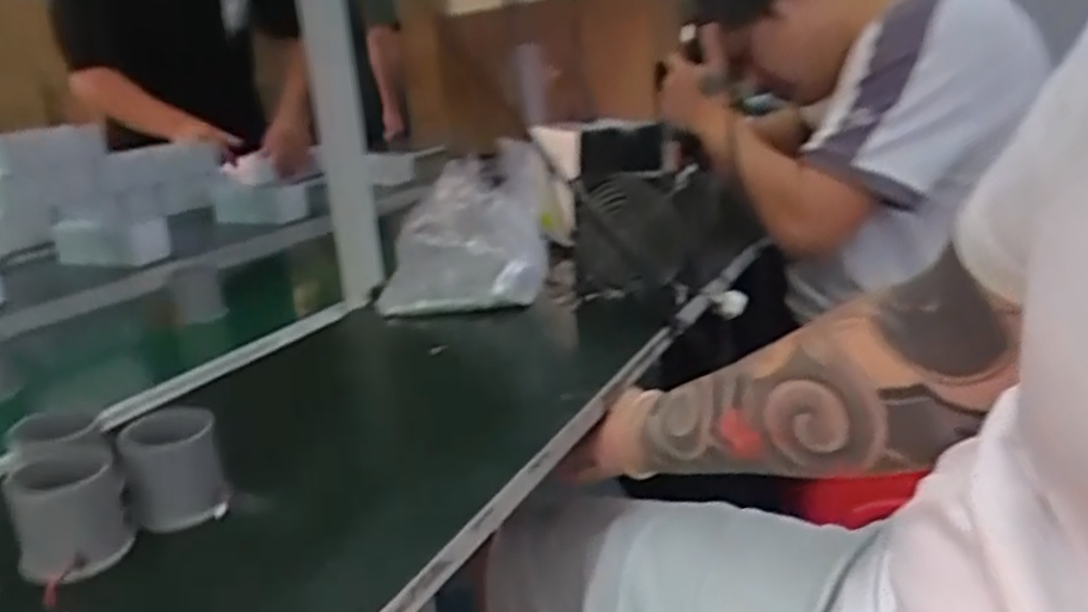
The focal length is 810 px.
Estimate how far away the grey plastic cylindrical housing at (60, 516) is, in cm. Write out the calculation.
Opposite edges: (56, 449), (82, 580)
Physical span ≈ 7.3 cm
Span in the image = √((82 − 56)² + (580 − 449)²) = 134 px
Distance from the camera = focal length × physical span / span in the image = 810 × 7.3 / 134 = 44.1 cm
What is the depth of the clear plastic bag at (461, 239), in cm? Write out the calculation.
Opposite edges: (503, 141), (502, 308)
Physical span ≈ 18.1 cm
Span in the image = √((503 − 502)² + (308 − 141)²) = 167 px
Distance from the camera = focal length × physical span / span in the image = 810 × 18.1 / 167 = 87.8 cm
